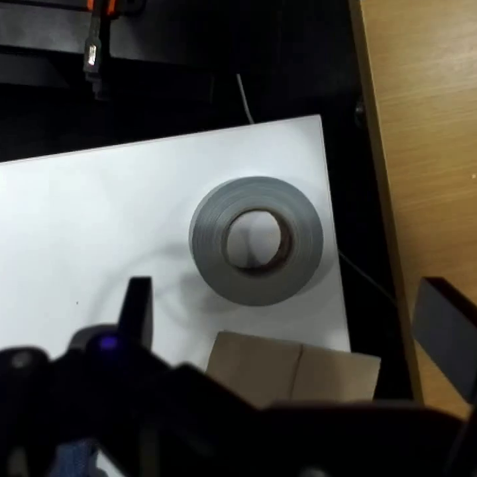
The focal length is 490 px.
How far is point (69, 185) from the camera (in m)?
0.55
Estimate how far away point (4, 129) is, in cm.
134.2
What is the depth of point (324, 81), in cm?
144.3
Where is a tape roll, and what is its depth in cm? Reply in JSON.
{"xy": [256, 287], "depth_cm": 56.6}
